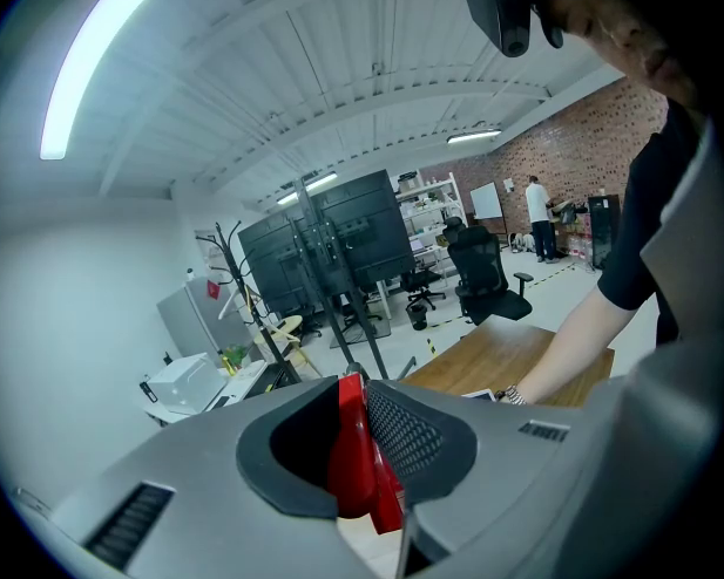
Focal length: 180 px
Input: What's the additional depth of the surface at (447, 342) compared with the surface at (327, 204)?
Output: around 2.2 ft
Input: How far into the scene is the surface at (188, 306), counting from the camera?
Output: around 3.6 ft
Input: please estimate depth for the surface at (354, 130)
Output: around 7.1 ft
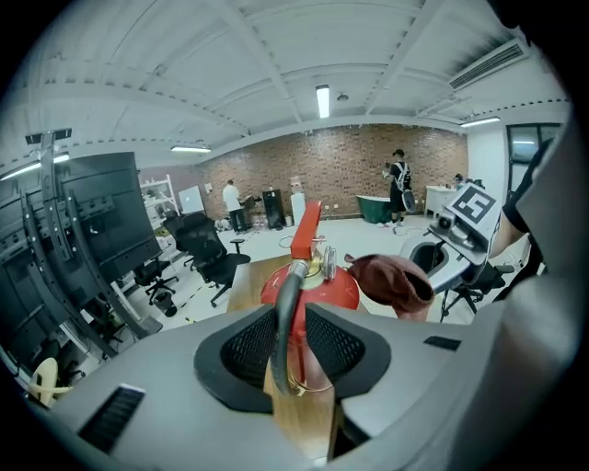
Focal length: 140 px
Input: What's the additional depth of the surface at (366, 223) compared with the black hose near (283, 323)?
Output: around 10.4 ft
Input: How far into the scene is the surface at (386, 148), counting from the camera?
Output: around 9.6 ft
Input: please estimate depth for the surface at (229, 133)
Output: around 10.9 ft
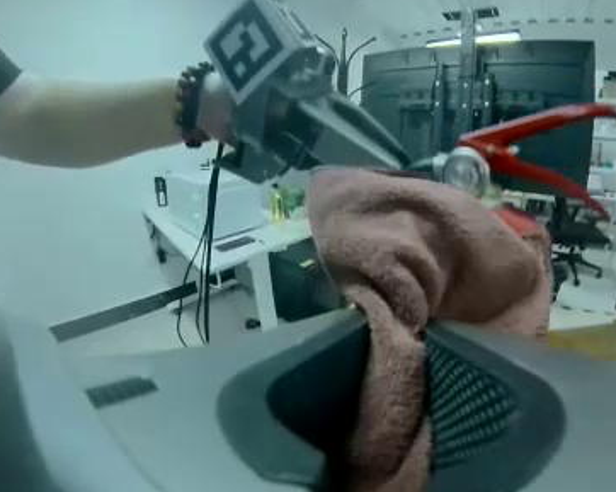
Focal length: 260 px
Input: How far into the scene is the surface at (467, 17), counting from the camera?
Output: around 2.1 ft
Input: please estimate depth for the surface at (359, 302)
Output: around 0.3 ft
